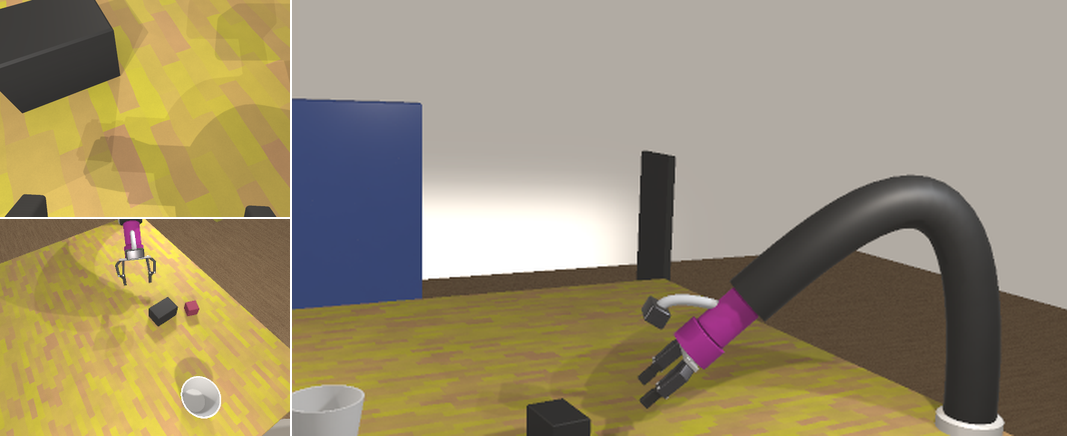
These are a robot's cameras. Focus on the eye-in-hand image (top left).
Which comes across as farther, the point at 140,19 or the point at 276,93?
the point at 140,19

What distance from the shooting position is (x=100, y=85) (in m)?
0.18

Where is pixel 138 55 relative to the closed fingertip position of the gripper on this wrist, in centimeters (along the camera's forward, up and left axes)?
(10.4, 8.7, 0.5)

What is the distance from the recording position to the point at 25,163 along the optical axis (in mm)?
147

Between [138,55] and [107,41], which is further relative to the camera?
[138,55]

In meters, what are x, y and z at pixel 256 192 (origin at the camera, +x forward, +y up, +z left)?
(0.139, -0.051, -0.068)

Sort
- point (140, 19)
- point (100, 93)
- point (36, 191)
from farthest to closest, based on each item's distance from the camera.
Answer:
point (140, 19) > point (100, 93) > point (36, 191)

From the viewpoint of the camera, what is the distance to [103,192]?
0.453ft

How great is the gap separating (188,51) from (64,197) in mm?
146

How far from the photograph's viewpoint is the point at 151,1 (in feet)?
0.74

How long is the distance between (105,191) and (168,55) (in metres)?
0.12

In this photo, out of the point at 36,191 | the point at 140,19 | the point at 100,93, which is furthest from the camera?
the point at 140,19

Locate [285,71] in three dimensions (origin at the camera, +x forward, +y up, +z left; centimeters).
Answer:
(18.5, 3.0, -11.4)

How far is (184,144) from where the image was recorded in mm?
153

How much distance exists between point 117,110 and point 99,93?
0.02 m

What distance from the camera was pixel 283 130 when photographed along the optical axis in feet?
0.52

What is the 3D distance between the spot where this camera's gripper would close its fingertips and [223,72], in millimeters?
135

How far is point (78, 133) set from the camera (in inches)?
6.17

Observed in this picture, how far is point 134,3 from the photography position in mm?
225

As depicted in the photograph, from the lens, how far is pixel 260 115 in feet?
0.54

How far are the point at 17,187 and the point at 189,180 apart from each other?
10.6 centimetres

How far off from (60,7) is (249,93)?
5.83 inches

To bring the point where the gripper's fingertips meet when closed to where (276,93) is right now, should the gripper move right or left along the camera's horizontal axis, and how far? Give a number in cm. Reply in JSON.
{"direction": "right", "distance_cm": 10.1}

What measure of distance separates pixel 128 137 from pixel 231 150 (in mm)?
70

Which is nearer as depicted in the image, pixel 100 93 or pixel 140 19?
pixel 100 93

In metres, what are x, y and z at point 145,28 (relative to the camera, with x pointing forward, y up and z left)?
(0.208, 0.073, 0.000)
